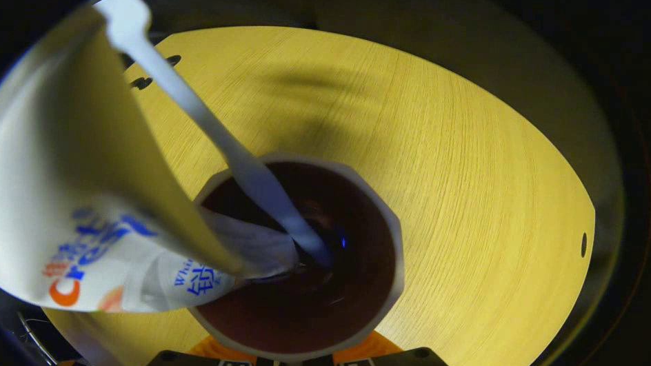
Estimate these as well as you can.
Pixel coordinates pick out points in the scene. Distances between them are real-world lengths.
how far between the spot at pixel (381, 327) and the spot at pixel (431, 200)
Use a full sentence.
Measured in 3D, the distance from the spot at pixel (381, 327) to the spot at pixel (431, 200) is 132 millimeters.
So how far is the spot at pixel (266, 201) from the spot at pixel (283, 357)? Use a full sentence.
The spot at pixel (283, 357) lies at a distance from the spot at pixel (266, 201) of about 64 millimeters.
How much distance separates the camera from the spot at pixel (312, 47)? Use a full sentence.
The distance between the lens and the spot at pixel (312, 47) is 236 millimeters.
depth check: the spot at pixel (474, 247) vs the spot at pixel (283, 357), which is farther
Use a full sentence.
Measured from the camera, the farther of the spot at pixel (474, 247) and the spot at pixel (283, 357) is the spot at pixel (474, 247).
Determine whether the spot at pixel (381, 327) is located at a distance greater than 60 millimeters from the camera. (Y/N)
Y
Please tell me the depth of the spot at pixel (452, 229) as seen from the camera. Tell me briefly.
The spot at pixel (452, 229) sits 174 millimeters from the camera.
